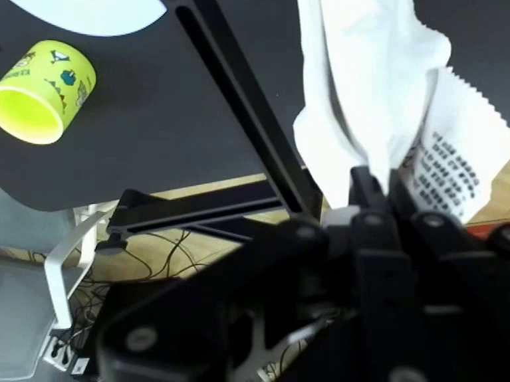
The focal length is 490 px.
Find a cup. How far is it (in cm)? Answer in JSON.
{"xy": [39, 94], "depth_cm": 53.7}
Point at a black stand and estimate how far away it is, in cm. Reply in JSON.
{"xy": [208, 213], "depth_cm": 46.5}
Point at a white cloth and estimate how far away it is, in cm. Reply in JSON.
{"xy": [374, 120], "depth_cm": 16.2}
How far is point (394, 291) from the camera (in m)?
0.092
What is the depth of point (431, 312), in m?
0.097
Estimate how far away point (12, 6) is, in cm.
57.2
